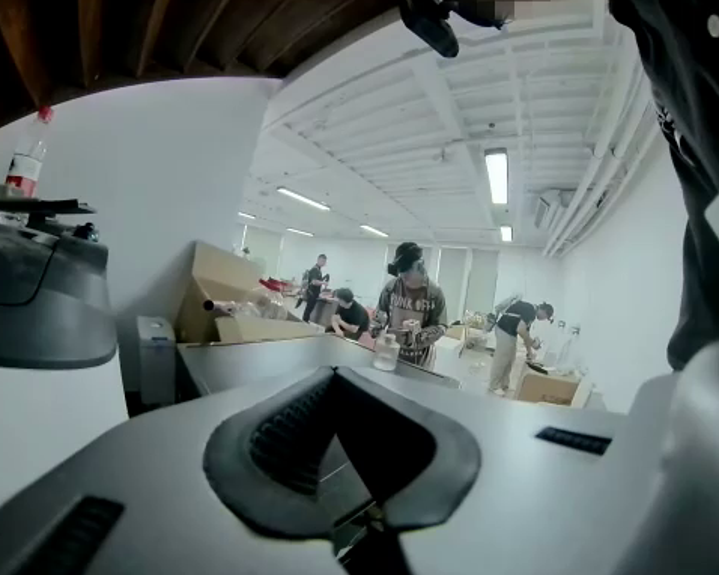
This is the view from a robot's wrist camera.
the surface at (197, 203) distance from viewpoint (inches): 44.3
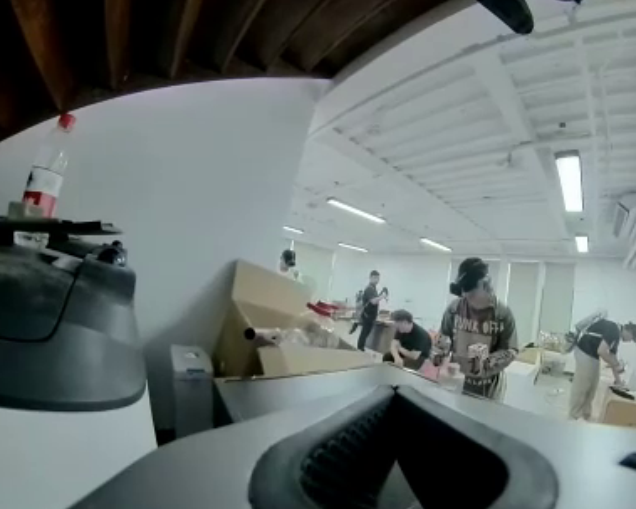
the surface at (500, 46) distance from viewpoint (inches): 31.3
